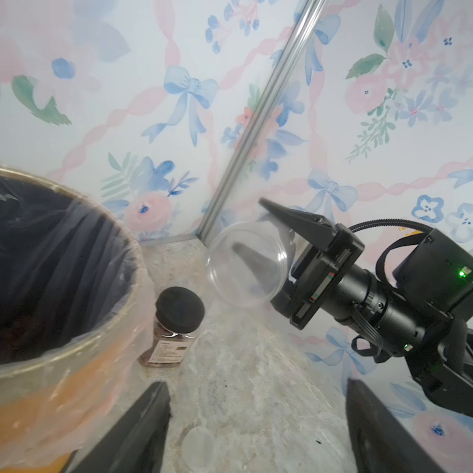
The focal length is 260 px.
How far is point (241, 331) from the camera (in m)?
0.653
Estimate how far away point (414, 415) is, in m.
0.660
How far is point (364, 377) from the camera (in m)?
0.712
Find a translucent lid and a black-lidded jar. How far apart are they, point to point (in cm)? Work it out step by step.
Translucent lid: pixel (199, 445), depth: about 41.8 cm
Black-lidded jar: pixel (175, 326), depth: about 42.7 cm
Difference across the image: about 17.9 cm
Depth difference = 42.7 - 41.8 = 0.9 cm
Straight-line distance = sqrt(difference across the image^2 + depth difference^2) = sqrt(17.9^2 + 0.9^2) = 17.9 cm
